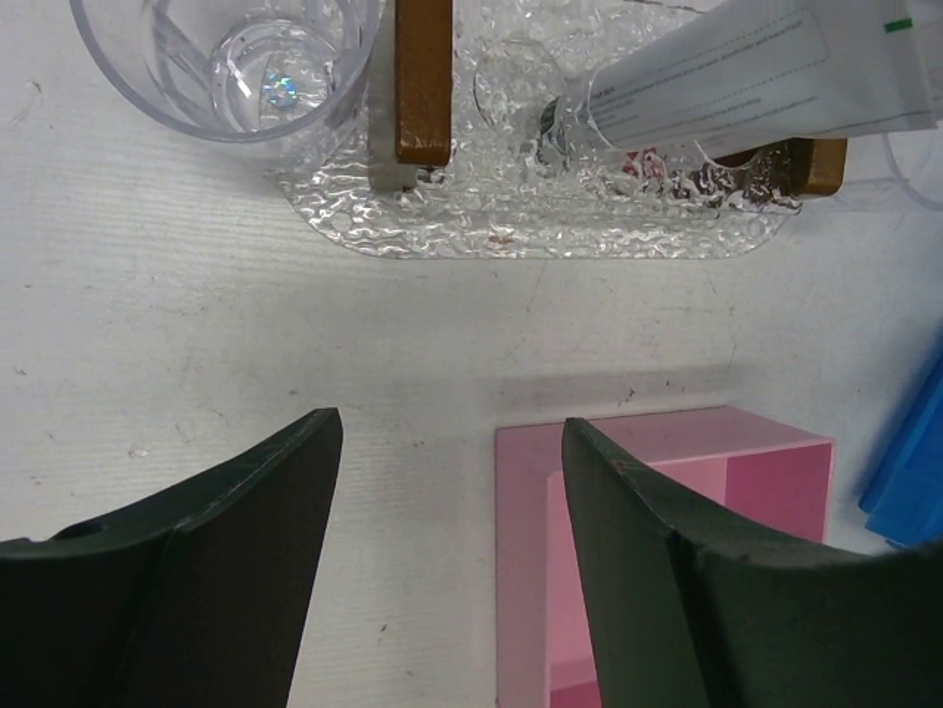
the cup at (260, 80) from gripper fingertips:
0.188 m.
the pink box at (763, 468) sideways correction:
Right 0.165 m.
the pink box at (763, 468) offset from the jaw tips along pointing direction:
0.075 m.
